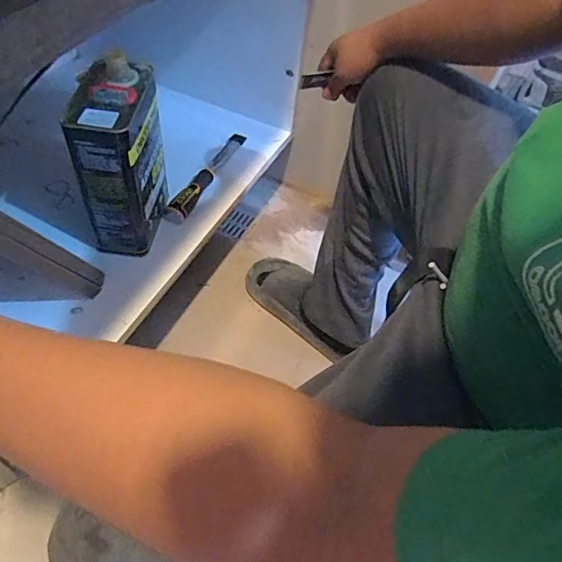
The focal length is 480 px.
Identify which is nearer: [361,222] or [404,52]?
[404,52]

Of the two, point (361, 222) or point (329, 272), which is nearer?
point (361, 222)

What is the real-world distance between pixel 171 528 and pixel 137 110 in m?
0.58

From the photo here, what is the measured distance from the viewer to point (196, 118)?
107.1cm

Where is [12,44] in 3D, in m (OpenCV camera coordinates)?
(-0.202, -0.177, 0.361)

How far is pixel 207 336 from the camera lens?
36.27 inches

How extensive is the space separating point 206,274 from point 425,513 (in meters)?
0.88

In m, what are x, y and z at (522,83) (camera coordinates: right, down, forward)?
(0.342, -0.280, 0.683)

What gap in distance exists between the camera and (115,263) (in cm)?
80.9

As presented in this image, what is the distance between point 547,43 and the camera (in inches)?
17.22

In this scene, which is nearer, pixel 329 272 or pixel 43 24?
pixel 43 24

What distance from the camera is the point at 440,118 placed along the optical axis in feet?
1.78

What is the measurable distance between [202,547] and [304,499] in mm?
48

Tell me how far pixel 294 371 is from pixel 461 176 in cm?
50.6

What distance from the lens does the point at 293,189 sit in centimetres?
120.2

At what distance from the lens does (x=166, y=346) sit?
2.961 ft

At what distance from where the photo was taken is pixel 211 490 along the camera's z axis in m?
0.20

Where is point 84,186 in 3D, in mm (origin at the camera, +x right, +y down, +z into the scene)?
(-283, -137, 694)

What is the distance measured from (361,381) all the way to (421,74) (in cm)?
39.6

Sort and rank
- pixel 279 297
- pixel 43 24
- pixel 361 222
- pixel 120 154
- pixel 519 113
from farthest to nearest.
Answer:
pixel 279 297 → pixel 361 222 → pixel 120 154 → pixel 519 113 → pixel 43 24

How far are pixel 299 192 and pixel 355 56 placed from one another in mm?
581

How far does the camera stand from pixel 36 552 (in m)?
0.67

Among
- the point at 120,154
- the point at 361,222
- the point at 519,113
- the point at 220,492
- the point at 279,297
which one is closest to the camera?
the point at 220,492
